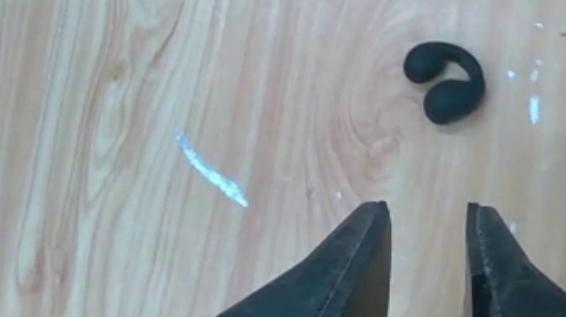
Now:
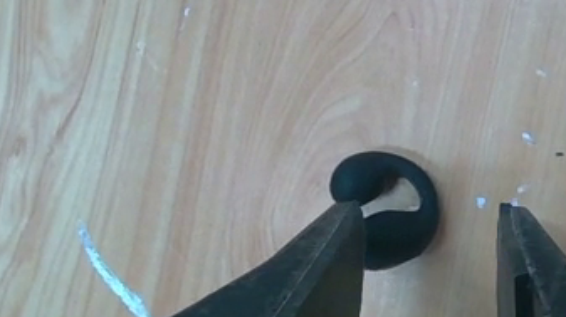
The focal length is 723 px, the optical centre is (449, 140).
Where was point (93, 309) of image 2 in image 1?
[192, 199]
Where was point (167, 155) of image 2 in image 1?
[256, 66]
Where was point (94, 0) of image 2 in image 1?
out of view
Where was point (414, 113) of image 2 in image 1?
[456, 15]
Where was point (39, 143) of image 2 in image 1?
[137, 68]
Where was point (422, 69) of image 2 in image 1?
out of view
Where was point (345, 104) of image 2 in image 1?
[403, 14]
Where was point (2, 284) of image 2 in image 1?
[102, 191]
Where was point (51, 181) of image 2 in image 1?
[149, 98]
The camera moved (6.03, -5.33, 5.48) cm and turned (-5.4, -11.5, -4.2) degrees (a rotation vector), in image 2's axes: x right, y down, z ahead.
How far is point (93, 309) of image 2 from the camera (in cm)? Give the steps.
Same point in image 1: (192, 199)
Lens distortion: small
With the camera's turn undone = (192, 199) rotated by (5.4, 11.5, 4.2) degrees = (346, 117)
Disparity in x = 346 - 93 = 253 px
Pixels from centre = 346 - 449 = -103 px
Depth = (focal length * move right - pixels from centre * move ahead) / disparity = (723 * 6.03 - (-103) * 5.48) / 253 = (4359.69 - (-564.44)) / 253 = 4924.13 / 253 = 19.5 cm
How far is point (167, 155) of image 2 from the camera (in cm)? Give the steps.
Same point in image 1: (256, 66)
Lens distortion: small
With the camera's turn undone = (256, 66) rotated by (5.4, 11.5, 4.2) degrees = (412, -9)
Disparity in x = 412 - 167 = 245 px
Pixels from centre = 412 - 449 = -37 px
Depth = (focal length * move right - pixels from centre * move ahead) / disparity = (723 * 6.03 - (-37) * 5.48) / 245 = (4359.69 - (-202.76)) / 245 = 4562.45 / 245 = 18.6 cm
